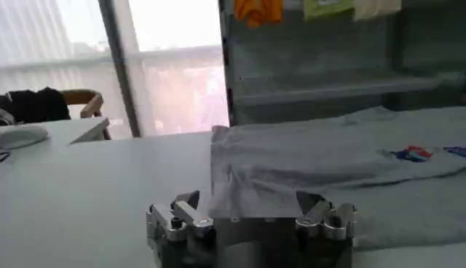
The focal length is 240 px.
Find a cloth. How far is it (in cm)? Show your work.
Pixel: (261, 11)
Opposite edges: (235, 13), (282, 13)
Span in the image = 282 - 235 = 47 px
Physical span ~ 17.7 cm
Distance from the camera = focal length * physical span / span in the image = 240 * 17.7 / 47 = 90.4 cm
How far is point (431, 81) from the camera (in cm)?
104.7
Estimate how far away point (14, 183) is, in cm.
37.5
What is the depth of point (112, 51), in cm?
152.7
